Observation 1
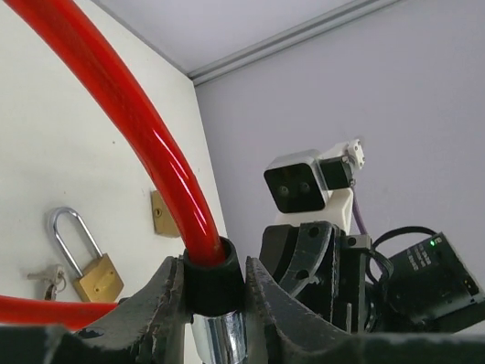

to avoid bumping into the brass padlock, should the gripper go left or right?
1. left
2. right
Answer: 2.
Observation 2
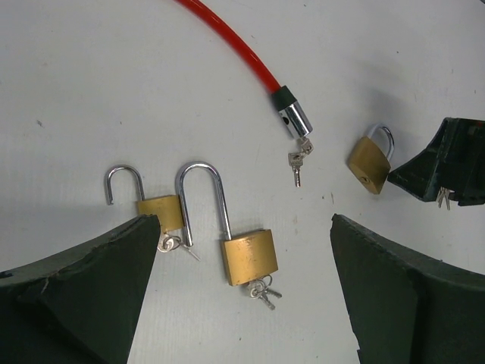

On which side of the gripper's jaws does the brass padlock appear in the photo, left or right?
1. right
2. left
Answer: 1.
